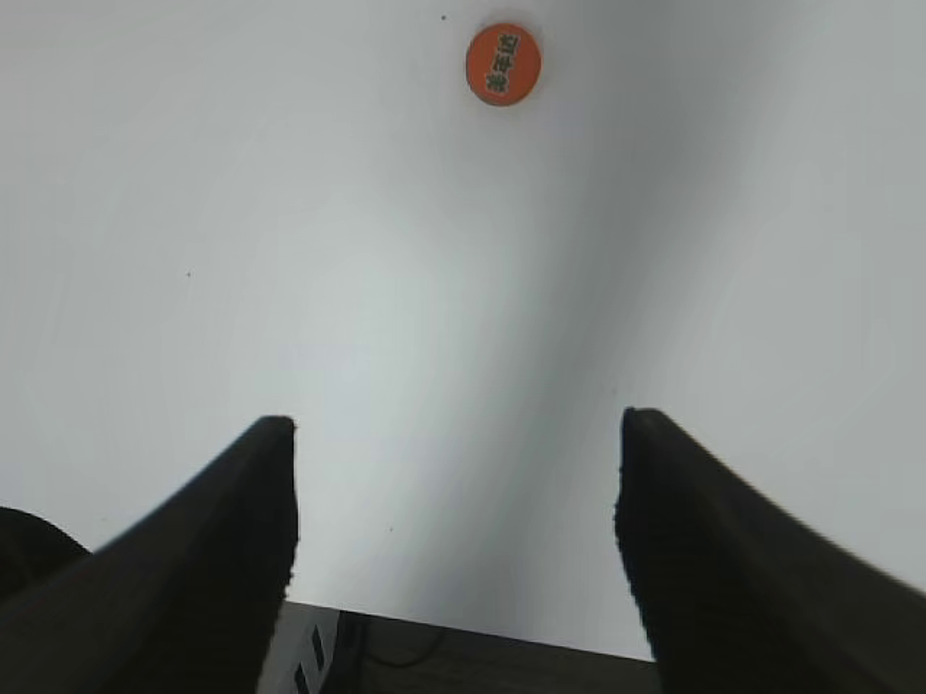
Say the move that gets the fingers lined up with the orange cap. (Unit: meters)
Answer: 0.019 m right and 0.053 m up.
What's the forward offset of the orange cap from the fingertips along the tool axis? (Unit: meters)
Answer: Around 0.176 m.
